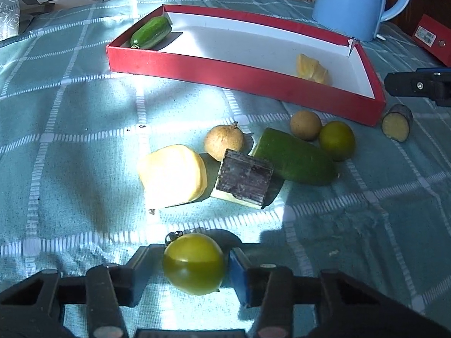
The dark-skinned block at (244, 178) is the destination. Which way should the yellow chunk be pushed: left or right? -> right
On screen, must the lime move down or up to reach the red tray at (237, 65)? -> up
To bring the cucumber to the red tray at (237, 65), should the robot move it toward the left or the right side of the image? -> right
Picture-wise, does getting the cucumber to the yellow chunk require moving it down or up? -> down
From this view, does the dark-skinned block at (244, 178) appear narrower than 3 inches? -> yes
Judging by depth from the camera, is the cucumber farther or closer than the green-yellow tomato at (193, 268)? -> farther
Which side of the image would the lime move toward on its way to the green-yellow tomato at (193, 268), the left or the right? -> left
